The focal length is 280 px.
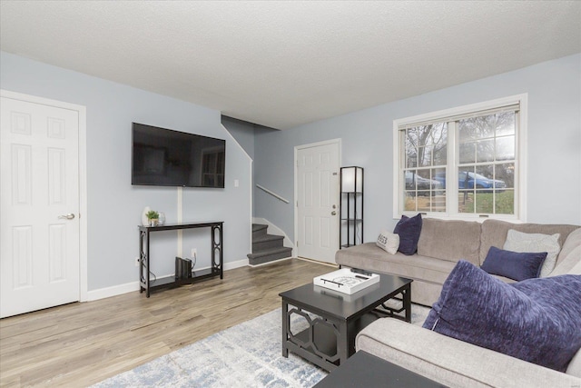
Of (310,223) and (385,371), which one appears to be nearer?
(385,371)

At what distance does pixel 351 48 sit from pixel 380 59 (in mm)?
375

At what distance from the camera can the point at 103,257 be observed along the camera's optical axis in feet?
10.3

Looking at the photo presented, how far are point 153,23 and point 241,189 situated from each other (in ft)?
8.97

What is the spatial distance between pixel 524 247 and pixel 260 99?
3277 millimetres

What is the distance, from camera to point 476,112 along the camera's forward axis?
3.19m

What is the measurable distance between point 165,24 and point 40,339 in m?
2.67

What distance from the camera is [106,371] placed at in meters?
1.79

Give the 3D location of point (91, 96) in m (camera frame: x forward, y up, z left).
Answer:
(3.05, 1.07, 2.20)

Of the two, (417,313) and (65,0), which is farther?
(417,313)

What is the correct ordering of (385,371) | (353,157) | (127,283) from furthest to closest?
1. (353,157)
2. (127,283)
3. (385,371)

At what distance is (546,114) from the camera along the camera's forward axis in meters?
2.74

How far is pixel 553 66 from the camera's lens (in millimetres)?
2699

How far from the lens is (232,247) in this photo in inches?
172

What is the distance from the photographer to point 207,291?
3.28m

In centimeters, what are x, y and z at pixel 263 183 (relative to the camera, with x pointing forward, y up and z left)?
(577, 23, 56)

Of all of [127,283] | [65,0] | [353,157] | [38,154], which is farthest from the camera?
[353,157]

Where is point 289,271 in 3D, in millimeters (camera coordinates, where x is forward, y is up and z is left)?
(4176, -1163, 21)

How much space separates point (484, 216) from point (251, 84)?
10.2 feet

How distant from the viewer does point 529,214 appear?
9.36 feet

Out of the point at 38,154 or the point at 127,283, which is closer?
the point at 38,154

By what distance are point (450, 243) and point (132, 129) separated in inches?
151

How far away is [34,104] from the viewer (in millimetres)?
2719
